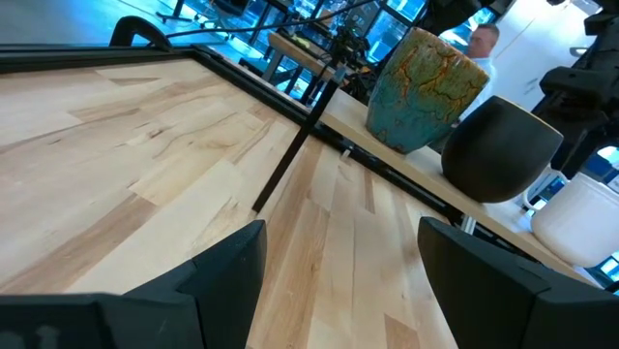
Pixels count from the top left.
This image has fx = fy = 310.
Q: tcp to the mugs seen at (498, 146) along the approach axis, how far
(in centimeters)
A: 23.8 centimeters.
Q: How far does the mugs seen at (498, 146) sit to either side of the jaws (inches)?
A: Right: 7.6 inches.
